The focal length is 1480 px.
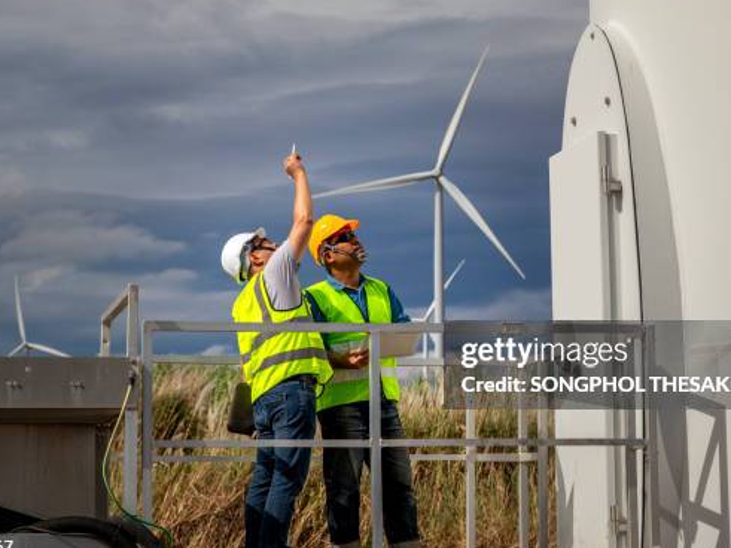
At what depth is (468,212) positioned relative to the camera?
17.6 m

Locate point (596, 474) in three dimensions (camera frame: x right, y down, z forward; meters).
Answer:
(1.32, 1.14, 8.43)

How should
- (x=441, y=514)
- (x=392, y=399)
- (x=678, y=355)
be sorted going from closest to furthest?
(x=678, y=355)
(x=392, y=399)
(x=441, y=514)

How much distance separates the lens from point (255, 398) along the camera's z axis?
8.03m

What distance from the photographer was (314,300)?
8868 mm

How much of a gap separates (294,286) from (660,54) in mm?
2347

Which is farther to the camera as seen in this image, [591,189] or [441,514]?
[441,514]

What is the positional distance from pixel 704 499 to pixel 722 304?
99cm

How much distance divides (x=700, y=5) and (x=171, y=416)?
8713 millimetres

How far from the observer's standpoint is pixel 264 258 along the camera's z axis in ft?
27.9

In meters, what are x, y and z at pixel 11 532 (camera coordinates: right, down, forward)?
(-1.51, 1.10, 6.30)

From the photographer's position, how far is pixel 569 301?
897cm

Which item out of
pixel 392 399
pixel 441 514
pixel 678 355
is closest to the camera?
pixel 678 355

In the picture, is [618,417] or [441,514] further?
[441,514]

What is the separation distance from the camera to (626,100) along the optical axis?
27.2 feet

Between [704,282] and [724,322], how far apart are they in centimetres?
31

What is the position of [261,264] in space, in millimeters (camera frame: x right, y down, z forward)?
(-602, -56, 8530)

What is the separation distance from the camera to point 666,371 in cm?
766

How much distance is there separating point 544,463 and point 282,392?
1.84 meters

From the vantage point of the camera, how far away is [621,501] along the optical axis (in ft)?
26.7

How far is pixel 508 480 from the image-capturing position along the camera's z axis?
542 inches

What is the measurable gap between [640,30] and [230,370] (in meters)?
9.73
